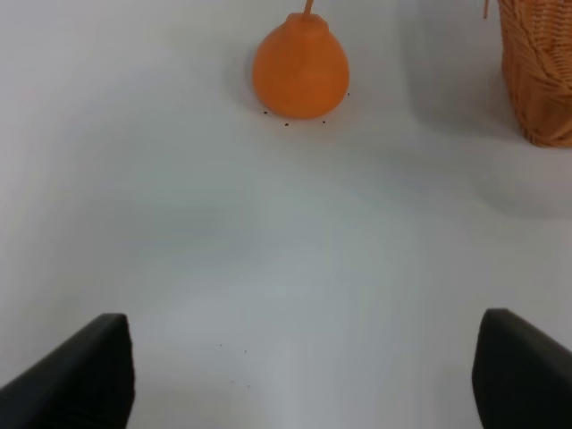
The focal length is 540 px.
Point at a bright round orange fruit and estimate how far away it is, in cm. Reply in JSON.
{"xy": [301, 69], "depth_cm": 43.5}
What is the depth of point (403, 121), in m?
0.49
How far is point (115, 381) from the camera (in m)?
0.11
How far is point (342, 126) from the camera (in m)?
0.49
